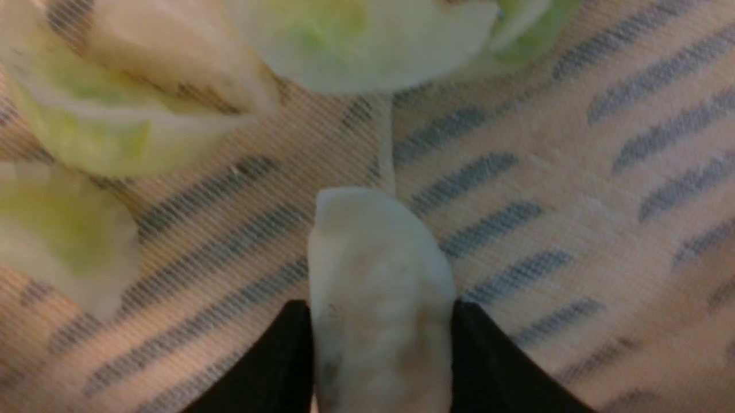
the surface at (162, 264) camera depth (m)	0.116
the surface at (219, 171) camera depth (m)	0.113
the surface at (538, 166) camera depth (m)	0.120
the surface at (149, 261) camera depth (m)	0.115
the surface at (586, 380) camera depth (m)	0.123
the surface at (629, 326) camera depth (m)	0.123
